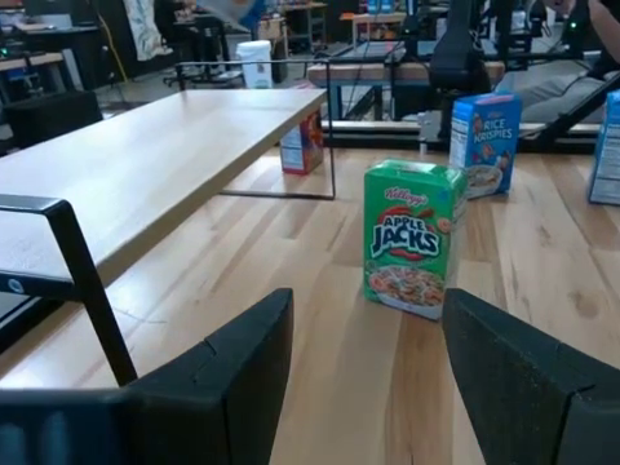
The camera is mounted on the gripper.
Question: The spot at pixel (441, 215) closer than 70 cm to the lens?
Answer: yes

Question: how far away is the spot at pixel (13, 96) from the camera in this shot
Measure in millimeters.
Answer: 3437 mm

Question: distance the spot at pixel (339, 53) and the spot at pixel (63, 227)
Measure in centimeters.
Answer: 206 cm

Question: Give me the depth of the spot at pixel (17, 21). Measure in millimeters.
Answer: 3935 mm

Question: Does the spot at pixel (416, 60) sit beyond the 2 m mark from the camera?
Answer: no

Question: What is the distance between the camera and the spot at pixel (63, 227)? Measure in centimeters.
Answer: 17 cm

